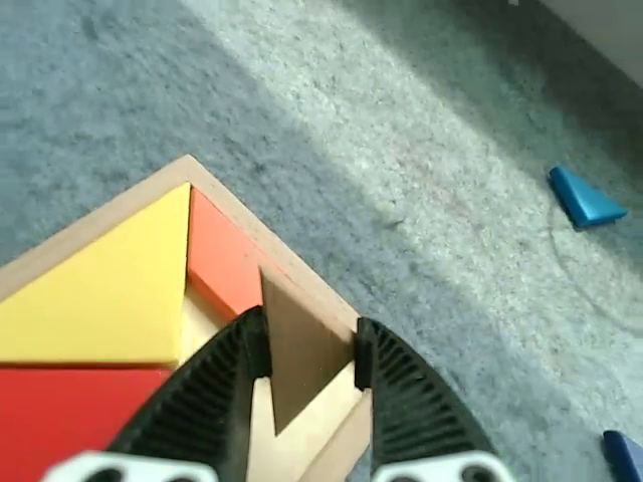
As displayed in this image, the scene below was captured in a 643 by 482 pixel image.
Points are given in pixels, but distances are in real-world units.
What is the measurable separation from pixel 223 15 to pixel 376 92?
8.9cm

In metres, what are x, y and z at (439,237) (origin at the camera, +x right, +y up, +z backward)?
(0.050, 0.002, -0.213)

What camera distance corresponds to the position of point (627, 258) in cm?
25.2

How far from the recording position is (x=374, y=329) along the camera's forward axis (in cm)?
12.0

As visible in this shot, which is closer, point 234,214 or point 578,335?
point 234,214

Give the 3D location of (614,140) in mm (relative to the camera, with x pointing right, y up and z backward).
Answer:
(189, 68, -305)

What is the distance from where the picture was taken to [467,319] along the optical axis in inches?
7.73

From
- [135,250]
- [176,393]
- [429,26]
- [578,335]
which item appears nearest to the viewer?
[176,393]

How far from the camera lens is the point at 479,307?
202 mm

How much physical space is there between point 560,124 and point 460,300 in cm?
16.4

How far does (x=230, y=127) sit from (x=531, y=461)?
18.5cm

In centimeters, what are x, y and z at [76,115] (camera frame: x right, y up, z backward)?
(-10.2, 5.0, -18.1)

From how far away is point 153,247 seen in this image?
0.513 feet

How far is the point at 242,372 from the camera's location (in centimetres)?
10.3

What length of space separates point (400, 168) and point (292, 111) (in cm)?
6.0

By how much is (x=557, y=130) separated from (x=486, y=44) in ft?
0.249

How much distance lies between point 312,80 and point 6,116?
0.135 meters

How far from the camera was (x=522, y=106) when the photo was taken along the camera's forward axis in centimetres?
28.7

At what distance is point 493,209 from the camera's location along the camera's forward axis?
0.771 ft

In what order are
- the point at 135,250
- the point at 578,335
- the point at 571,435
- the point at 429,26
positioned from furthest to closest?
the point at 429,26 > the point at 578,335 > the point at 571,435 > the point at 135,250

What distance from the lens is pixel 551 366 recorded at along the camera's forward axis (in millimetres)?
199

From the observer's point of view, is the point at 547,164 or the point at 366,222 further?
the point at 547,164

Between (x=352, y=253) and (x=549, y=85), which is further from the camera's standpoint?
(x=549, y=85)
